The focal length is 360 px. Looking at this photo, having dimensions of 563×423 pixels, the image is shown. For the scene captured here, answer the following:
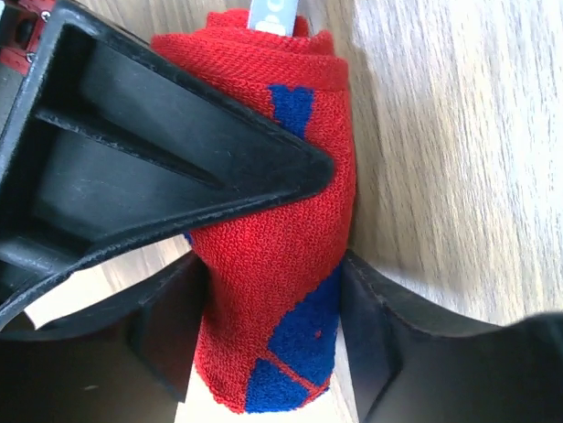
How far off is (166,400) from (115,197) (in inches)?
2.24

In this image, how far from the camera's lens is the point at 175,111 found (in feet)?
0.315

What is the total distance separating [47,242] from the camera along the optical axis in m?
0.101

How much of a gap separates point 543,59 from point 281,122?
0.082 m

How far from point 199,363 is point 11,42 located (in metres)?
0.114

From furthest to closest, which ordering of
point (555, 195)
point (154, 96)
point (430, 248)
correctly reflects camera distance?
point (430, 248), point (555, 195), point (154, 96)

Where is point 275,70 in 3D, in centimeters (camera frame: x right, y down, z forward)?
(-0.2, -4.0, 10.2)

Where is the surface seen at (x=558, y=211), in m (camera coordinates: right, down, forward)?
(0.093, 0.000, 0.117)

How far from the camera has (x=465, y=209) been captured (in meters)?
0.129

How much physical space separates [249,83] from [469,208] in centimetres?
8.9

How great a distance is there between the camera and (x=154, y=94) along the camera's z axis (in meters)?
0.093

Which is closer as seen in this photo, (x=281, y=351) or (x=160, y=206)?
(x=160, y=206)

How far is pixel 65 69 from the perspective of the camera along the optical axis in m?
0.084

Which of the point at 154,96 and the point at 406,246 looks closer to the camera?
the point at 154,96

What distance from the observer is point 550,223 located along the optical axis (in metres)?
0.119

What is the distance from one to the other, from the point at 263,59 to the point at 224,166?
0.104 feet

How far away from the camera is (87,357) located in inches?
2.12

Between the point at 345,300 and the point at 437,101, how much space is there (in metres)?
0.075

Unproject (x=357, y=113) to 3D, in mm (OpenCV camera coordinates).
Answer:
(29, -36, 134)

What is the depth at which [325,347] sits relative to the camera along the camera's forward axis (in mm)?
134

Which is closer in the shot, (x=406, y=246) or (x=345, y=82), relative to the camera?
(x=345, y=82)

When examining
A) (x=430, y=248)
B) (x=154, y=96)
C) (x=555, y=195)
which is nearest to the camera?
(x=154, y=96)

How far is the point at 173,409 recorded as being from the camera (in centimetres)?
9.6
